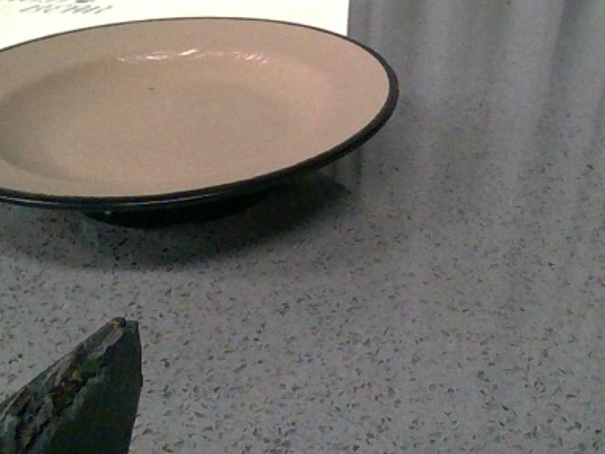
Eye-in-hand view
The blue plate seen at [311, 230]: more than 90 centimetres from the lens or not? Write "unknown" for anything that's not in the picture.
unknown
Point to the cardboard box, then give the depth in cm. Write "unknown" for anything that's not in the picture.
unknown
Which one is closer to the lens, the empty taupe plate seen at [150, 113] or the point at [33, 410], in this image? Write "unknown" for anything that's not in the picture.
The point at [33, 410].
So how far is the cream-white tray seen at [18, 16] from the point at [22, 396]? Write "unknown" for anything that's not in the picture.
59.0 centimetres.
